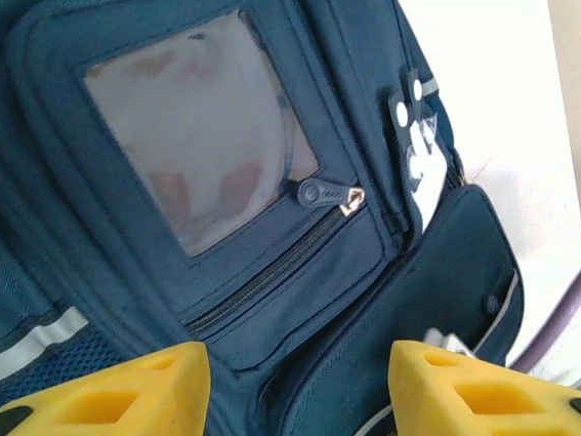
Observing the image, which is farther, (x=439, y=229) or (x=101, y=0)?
(x=439, y=229)

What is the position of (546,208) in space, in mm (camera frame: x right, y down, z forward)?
(356, -13, 553)

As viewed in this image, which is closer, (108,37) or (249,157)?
(108,37)

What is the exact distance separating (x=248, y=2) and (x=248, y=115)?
0.185ft

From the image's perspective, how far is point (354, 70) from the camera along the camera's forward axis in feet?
0.754

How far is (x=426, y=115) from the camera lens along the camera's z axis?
28.4 centimetres

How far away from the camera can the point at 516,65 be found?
54.7 centimetres

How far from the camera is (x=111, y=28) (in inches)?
6.48

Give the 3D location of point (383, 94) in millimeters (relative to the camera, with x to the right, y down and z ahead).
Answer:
(58, -77, 250)

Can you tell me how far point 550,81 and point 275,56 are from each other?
1.893 feet

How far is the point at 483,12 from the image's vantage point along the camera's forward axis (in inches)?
20.14

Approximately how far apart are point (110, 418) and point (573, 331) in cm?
66.2

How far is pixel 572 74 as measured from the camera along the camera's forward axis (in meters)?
0.643

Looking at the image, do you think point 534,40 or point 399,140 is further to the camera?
point 534,40

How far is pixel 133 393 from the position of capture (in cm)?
7.1

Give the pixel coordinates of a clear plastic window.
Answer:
[195,130]

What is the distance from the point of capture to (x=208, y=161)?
0.189 meters

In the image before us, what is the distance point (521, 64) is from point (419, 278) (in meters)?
0.439
